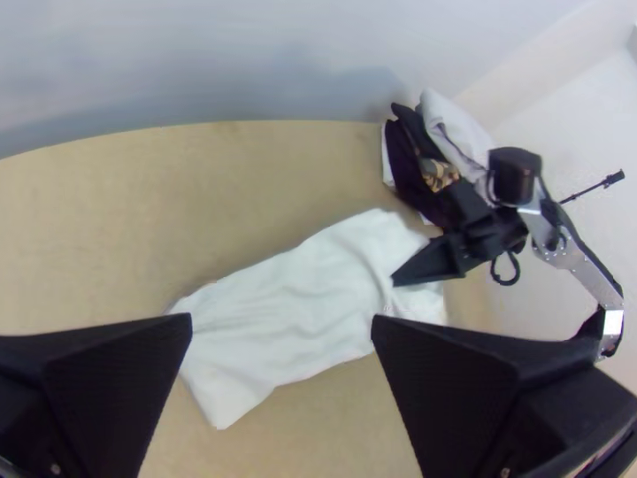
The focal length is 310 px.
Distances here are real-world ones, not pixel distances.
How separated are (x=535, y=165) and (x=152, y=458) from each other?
55.1 centimetres

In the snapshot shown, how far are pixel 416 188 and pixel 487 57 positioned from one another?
0.642 m

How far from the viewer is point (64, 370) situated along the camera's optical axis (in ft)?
0.123

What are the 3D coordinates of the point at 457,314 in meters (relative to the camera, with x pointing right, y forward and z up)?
(0.326, 0.640, -0.171)

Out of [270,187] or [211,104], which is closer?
[270,187]

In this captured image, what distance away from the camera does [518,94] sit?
120.5 cm

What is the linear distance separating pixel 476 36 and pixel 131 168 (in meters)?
0.896

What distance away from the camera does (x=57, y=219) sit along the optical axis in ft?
0.827

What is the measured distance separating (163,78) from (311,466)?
25.35 inches

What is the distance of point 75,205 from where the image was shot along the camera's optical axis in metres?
0.270

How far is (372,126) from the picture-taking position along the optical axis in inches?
26.75

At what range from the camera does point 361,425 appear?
40.0 centimetres

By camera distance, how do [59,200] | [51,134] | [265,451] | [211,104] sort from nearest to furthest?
1. [59,200]
2. [265,451]
3. [51,134]
4. [211,104]

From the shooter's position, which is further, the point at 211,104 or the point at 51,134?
the point at 211,104

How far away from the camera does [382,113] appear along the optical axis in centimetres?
92.3

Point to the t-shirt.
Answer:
(293, 306)

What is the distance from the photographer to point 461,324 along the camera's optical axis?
63.7cm

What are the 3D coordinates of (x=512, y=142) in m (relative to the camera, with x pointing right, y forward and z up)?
(1.276, 1.617, 0.614)
